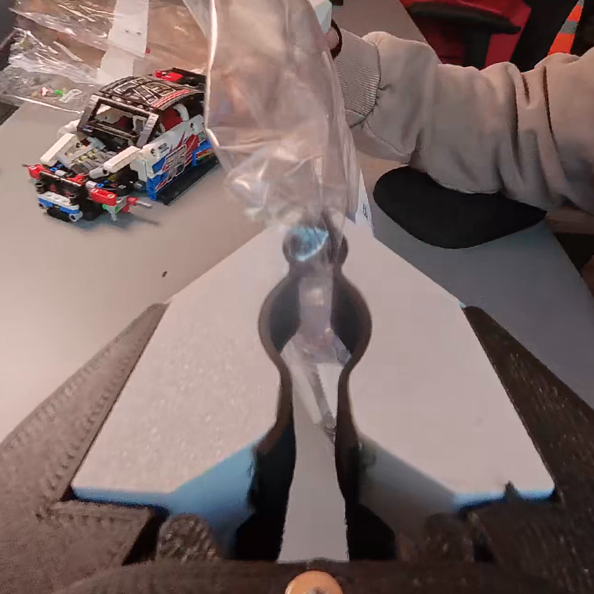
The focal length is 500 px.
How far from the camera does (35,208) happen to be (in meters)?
0.440

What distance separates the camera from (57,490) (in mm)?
68

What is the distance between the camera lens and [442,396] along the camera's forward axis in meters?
0.078

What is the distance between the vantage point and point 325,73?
0.438 feet

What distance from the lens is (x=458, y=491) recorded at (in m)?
0.066

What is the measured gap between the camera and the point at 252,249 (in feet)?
0.370

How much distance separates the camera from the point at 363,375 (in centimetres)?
8.2

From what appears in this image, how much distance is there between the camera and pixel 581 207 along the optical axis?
1.677ft

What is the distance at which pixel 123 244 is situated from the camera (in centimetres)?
42.1
